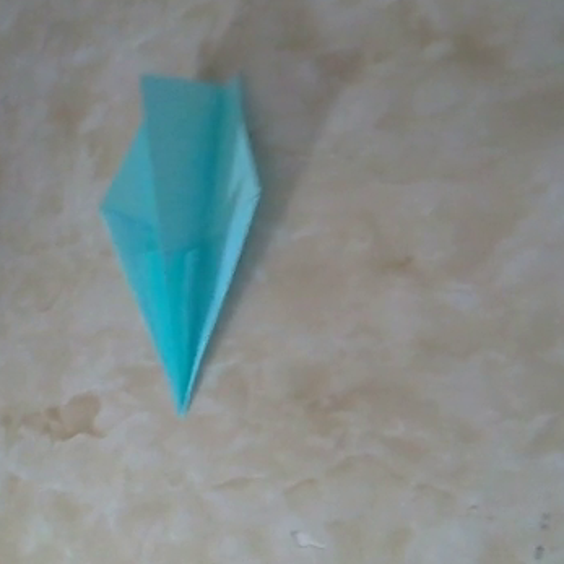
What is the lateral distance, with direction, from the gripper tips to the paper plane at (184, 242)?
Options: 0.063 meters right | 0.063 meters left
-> 0.063 meters left
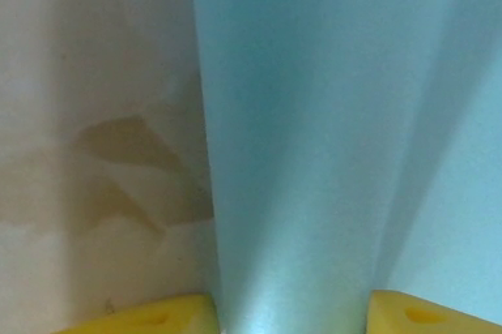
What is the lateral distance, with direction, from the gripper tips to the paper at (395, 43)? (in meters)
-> 0.018 meters right
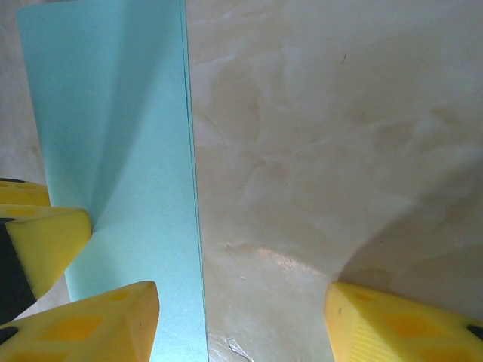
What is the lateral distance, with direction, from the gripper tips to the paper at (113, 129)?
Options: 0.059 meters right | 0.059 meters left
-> 0.059 meters left
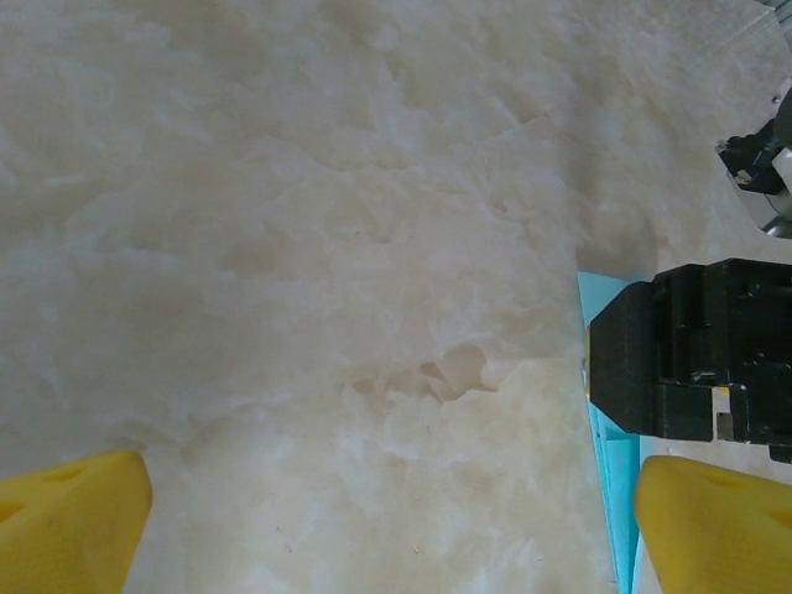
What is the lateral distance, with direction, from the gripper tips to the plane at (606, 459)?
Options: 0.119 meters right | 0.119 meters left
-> 0.119 meters right
